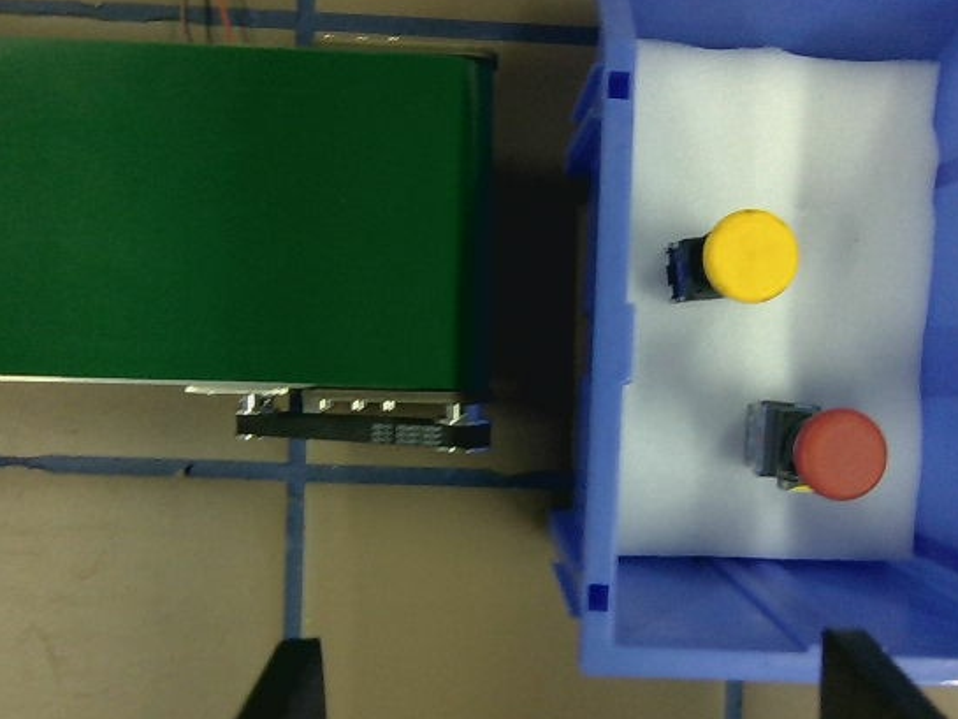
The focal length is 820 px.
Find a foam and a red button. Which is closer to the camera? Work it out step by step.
Foam: at (825, 145), depth ≈ 41.0 cm
Red button: at (841, 443), depth ≈ 33.3 cm
Depths: 33.3 < 41.0
Closer to the camera: red button
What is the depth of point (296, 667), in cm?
13.3
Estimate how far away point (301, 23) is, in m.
0.43
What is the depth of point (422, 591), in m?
0.44
